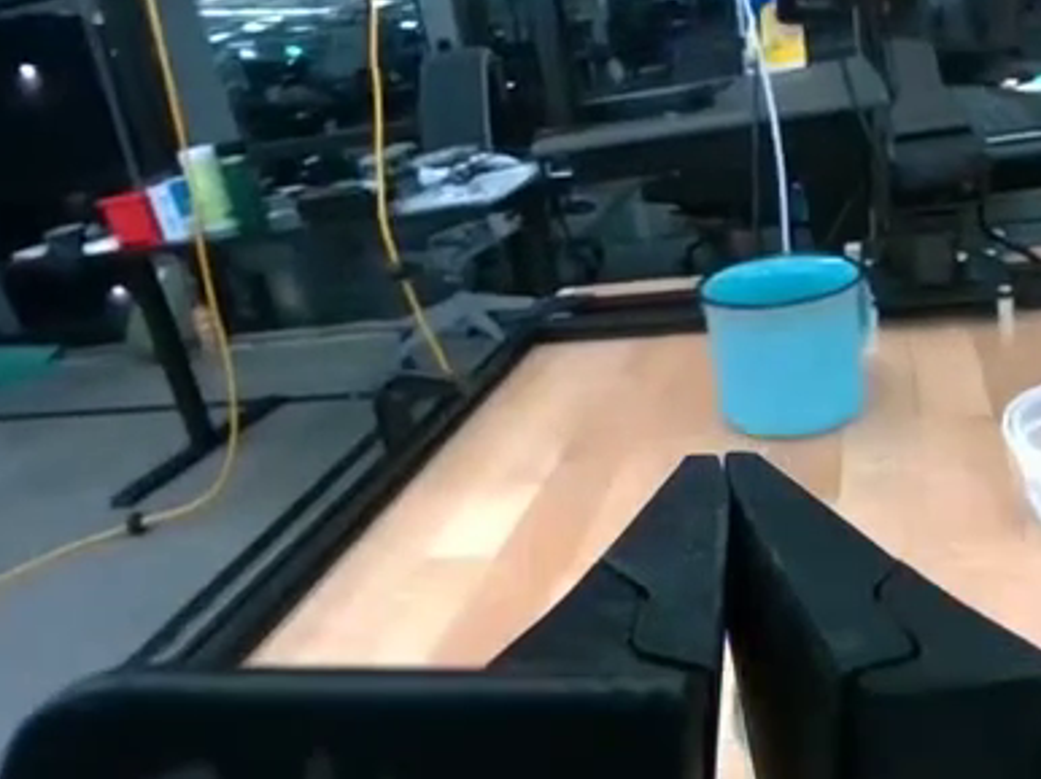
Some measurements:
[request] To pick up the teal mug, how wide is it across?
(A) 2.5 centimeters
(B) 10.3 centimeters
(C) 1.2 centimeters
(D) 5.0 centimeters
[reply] B
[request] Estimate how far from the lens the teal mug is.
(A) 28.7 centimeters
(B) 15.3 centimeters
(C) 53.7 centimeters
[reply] C
